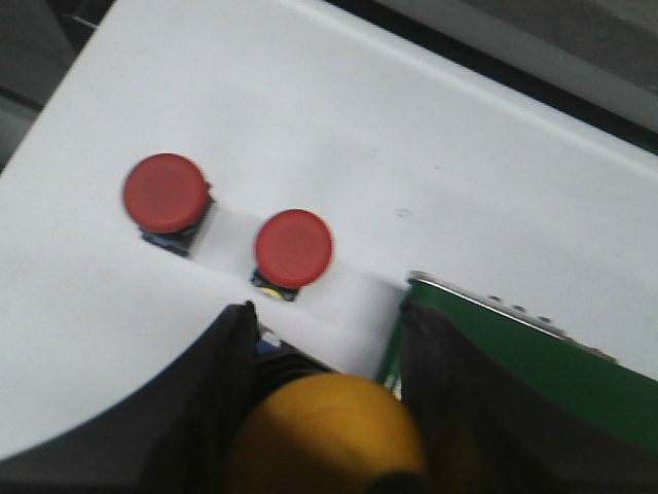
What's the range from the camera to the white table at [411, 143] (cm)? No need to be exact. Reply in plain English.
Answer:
Measured from the camera, the white table at [411, 143] is 34 centimetres away.
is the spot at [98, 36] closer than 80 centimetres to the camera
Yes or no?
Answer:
Yes
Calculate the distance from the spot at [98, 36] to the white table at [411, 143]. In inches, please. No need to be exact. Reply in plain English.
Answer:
The spot at [98, 36] and the white table at [411, 143] sit about 8 inches from each other.
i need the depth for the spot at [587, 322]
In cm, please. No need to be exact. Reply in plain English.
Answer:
The estimated depth of the spot at [587, 322] from the camera is 33 centimetres.
